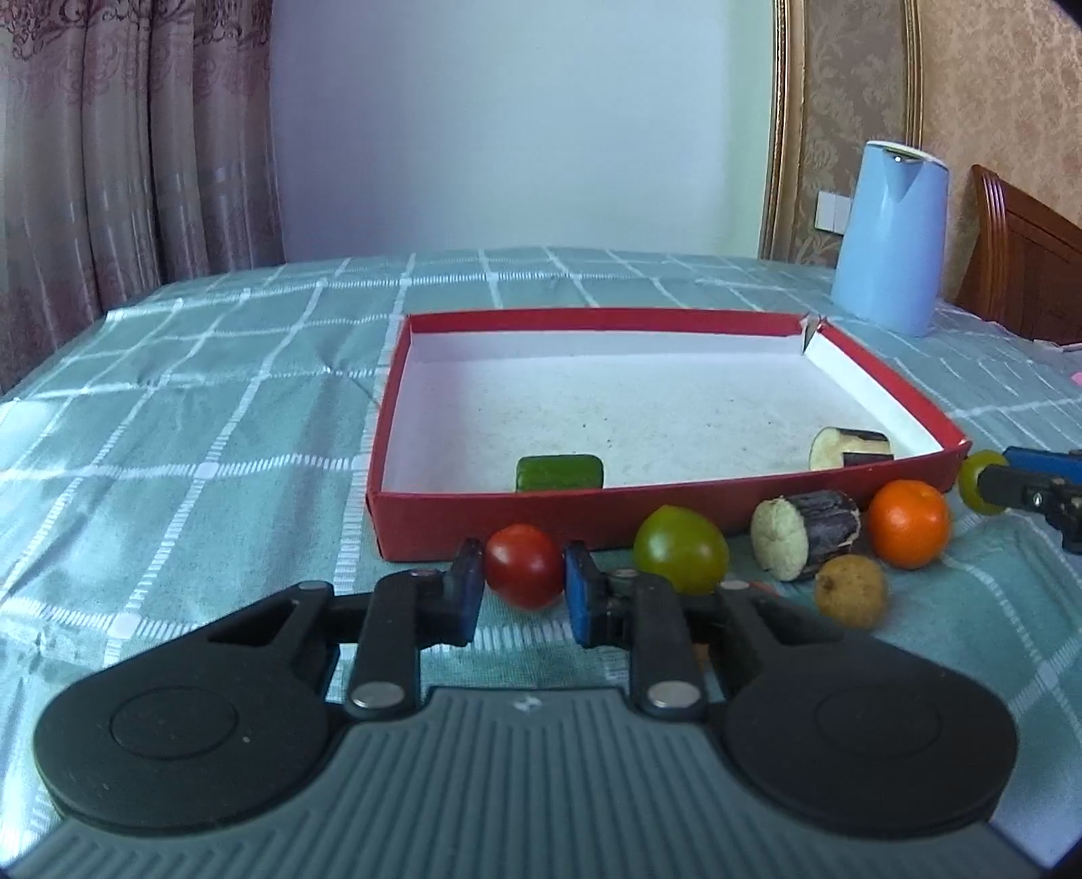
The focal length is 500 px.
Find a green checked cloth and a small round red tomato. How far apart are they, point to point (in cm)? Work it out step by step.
Green checked cloth: pixel (186, 459), depth ≈ 23.0 cm
Small round red tomato: pixel (524, 560), depth ≈ 13.9 cm
Difference in the image plane ≈ 18.7 cm
Depth difference = 23.0 − 13.9 = 9.1 cm
Distance = √(difference in the image plane² + depth difference²) = √(18.7² + 9.1²) = 20.8 cm
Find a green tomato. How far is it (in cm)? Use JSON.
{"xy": [677, 544], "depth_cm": 16.0}
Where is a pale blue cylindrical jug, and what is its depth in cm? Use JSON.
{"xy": [888, 276], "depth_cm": 47.1}
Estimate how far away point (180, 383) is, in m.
0.307
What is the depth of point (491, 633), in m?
0.158
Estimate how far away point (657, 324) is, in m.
0.351
